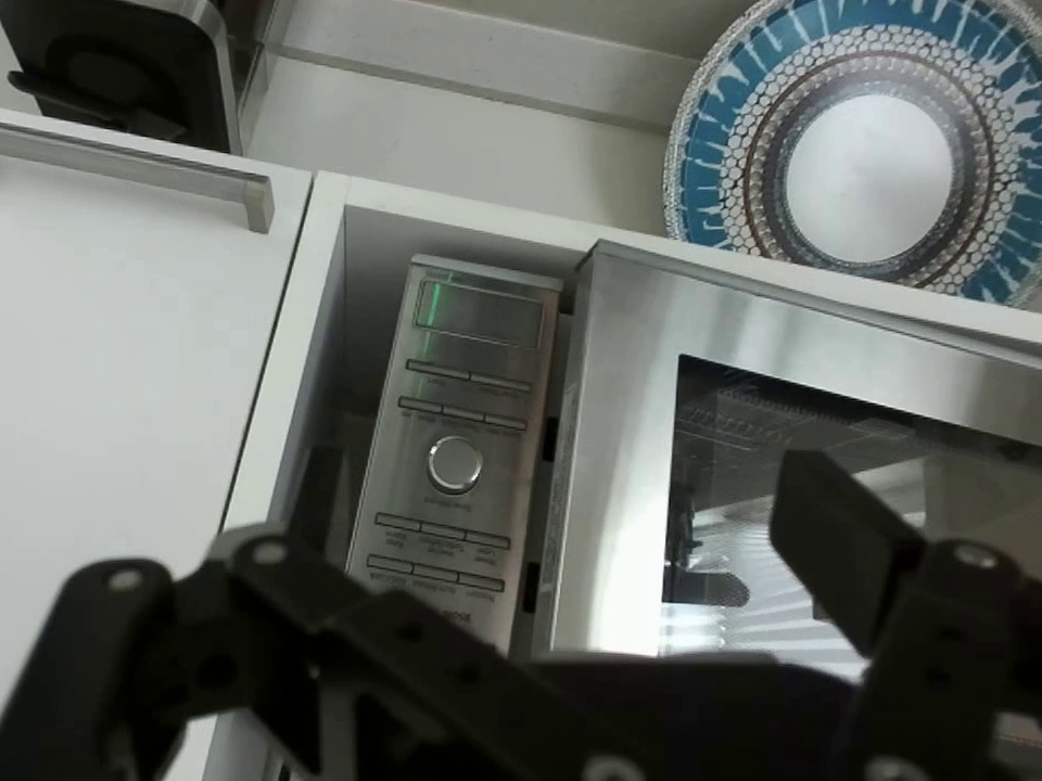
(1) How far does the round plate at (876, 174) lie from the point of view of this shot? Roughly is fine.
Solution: 77 centimeters
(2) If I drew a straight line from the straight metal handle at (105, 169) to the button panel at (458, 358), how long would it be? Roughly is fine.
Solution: 20 centimeters
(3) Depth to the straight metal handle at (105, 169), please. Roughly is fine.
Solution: 40 centimeters
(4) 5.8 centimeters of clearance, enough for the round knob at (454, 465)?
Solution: yes
